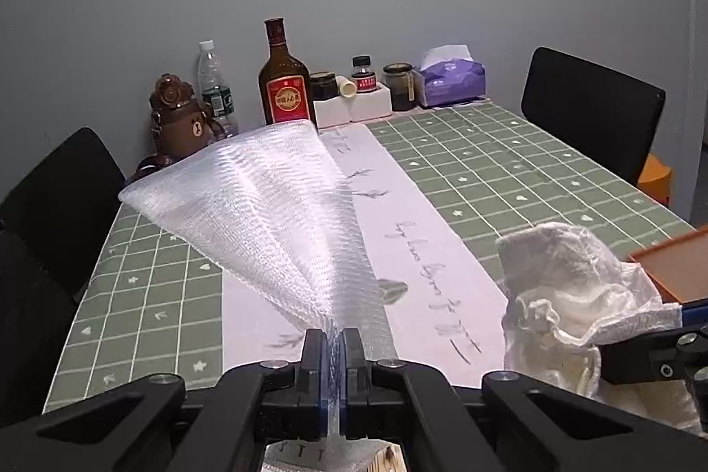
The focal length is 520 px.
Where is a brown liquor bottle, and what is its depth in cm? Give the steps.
Location: (284, 77)
Edges: (259, 76), (307, 69)
Size in pixels = sqrt((307 - 259)^2 + (76 - 69)^2) = 49 px
True size ≈ 9.2 cm
Distance from the camera = focal length * true size / size in pixels = 520 * 9.2 / 49 = 97.6 cm
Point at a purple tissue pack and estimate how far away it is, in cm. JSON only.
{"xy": [448, 80], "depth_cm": 108.0}
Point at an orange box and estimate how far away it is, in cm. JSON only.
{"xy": [685, 267], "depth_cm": 37.0}
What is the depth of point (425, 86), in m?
1.087
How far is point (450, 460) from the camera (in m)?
0.067
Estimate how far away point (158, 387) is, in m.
0.092
